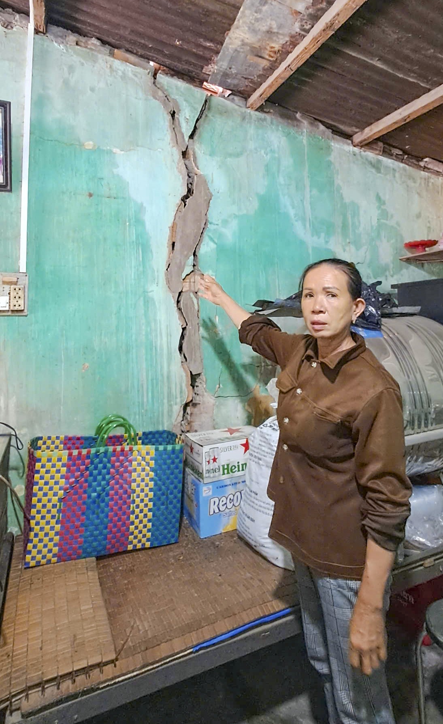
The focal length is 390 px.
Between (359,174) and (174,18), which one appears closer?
(174,18)

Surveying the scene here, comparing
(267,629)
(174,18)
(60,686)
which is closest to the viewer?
(60,686)

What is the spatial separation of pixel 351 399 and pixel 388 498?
262mm

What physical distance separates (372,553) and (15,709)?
3.22 feet

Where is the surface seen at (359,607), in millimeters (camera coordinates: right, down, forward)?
(365, 639, 1068)

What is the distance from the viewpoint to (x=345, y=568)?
114 cm

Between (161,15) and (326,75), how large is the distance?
917 millimetres

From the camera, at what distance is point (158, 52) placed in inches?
74.8

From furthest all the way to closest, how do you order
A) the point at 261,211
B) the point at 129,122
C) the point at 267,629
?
1. the point at 261,211
2. the point at 129,122
3. the point at 267,629

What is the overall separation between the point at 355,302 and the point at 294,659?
1.88 metres

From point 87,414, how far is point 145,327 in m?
0.51

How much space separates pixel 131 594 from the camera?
1472mm

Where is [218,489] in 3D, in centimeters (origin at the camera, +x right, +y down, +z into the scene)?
(-1, 58, 186)

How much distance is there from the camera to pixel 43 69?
177 cm

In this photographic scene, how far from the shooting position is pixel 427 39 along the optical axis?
171 centimetres

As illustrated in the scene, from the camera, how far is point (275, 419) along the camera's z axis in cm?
186

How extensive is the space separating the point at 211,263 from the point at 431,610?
185 cm

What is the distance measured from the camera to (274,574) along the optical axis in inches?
62.4

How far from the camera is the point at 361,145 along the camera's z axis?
2632 mm

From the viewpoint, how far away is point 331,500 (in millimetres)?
1150

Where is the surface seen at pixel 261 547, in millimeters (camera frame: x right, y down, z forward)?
(167, 752, 1660)

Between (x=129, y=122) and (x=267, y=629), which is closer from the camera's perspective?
(x=267, y=629)

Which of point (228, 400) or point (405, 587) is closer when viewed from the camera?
point (405, 587)
